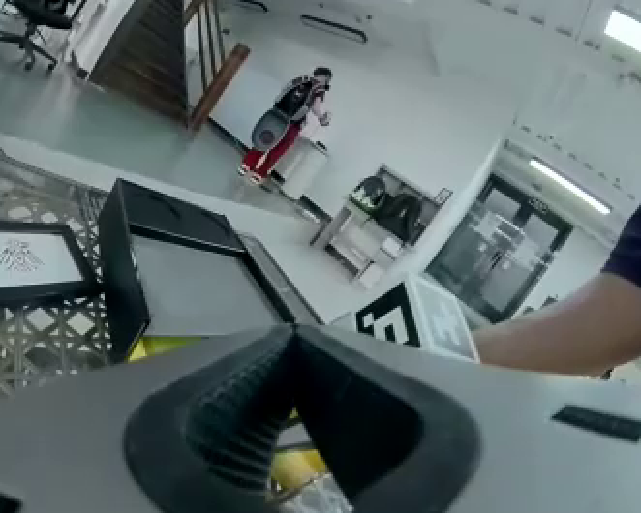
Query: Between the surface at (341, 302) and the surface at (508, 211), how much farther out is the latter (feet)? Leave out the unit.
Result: 7.5
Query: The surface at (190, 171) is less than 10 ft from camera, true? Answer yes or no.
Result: yes
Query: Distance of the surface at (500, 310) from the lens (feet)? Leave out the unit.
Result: 16.4
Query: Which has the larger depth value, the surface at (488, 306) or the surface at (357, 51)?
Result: surface at (488, 306)
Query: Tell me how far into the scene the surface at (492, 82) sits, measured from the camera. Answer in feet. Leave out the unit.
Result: 9.0
